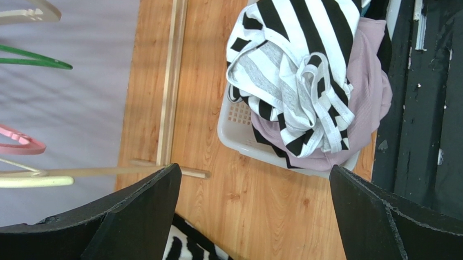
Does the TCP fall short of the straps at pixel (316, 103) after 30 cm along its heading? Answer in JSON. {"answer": false}
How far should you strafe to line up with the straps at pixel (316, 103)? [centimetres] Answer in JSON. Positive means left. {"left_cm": -6.9}
